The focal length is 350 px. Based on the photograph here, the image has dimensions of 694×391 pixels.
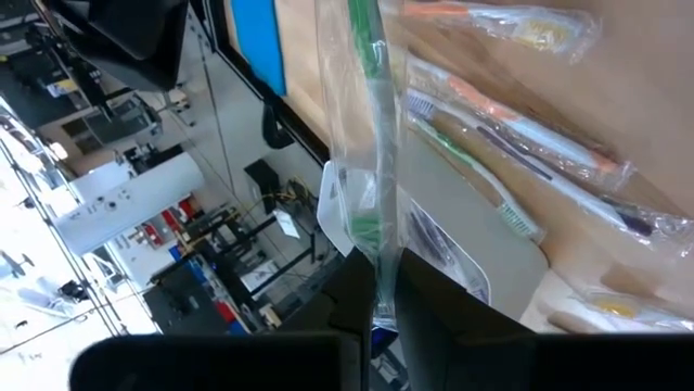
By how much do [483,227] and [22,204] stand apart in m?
4.709

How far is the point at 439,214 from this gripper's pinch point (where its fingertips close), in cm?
17.0

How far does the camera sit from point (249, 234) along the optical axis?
3547 mm

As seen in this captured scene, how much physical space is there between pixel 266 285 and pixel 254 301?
9.56 inches

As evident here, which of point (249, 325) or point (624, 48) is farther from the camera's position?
point (249, 325)

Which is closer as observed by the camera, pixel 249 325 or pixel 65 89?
pixel 249 325

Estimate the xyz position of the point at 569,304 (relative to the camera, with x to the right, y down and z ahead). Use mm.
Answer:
(178, 85, 282)

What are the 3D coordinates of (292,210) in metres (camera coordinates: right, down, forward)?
(-0.558, 0.109, 3.401)

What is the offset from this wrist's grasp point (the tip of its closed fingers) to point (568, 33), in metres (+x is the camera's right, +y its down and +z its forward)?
(0.099, -0.102, 0.065)

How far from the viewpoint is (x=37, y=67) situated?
10.773ft

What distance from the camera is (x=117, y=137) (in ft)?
13.270

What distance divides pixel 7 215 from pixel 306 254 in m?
2.994

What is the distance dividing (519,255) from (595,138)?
0.337ft

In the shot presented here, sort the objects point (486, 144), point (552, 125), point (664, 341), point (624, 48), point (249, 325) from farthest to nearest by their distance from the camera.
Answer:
point (249, 325)
point (486, 144)
point (552, 125)
point (624, 48)
point (664, 341)

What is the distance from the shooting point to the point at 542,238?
26.5 centimetres

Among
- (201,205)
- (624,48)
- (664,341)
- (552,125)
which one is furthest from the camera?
(201,205)

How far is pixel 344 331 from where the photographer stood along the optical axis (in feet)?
0.192

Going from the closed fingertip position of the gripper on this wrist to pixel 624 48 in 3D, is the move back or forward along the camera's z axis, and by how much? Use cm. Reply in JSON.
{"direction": "forward", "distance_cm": 5.7}

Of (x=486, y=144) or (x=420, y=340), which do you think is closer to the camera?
(x=420, y=340)

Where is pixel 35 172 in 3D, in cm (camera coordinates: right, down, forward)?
(-322.4, -27.3, 355.7)

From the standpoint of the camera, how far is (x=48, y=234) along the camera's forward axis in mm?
3613

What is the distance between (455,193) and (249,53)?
1.133 feet

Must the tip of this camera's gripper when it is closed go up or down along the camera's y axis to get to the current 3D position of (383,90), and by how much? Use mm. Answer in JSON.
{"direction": "up", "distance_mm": 49}

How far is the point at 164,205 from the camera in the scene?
4.030 m

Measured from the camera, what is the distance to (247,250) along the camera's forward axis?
3.634m

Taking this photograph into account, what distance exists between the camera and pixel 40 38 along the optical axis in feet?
10.688

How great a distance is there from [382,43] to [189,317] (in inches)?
123.84
